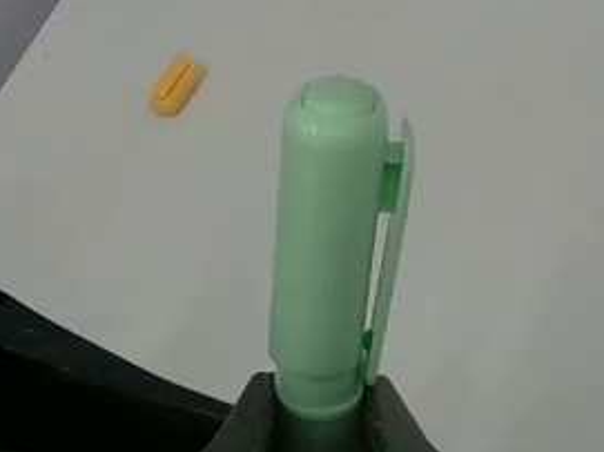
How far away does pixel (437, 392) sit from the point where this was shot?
Approximately 42.0cm

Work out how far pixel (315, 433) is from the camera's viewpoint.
Approximately 13.3cm

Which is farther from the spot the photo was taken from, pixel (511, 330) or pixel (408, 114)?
Pixel (408, 114)

